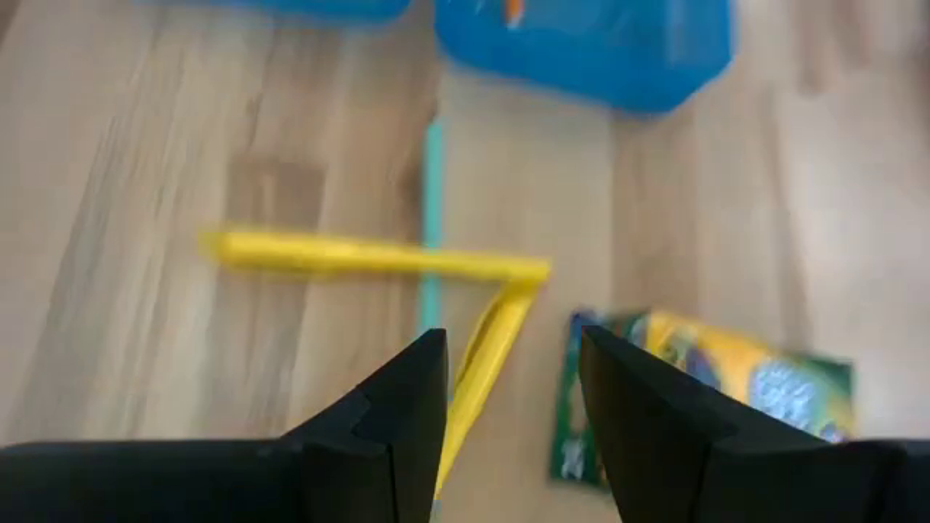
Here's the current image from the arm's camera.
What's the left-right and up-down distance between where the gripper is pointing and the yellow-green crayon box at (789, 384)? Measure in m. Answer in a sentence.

The move is 0.115 meters to the right and 0.050 meters down.

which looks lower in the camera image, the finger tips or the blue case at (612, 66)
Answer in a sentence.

The finger tips are lower in the camera image.

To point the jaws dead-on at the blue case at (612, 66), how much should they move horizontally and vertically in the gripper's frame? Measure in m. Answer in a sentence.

The gripper should go 0.054 meters to the right and 0.068 meters up.

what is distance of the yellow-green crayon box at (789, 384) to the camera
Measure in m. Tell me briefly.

That's 0.182 meters.

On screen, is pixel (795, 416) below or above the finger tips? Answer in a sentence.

In the shot, pixel (795, 416) is below the finger tips.

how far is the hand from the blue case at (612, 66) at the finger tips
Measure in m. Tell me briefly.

The gap is 0.158 meters.

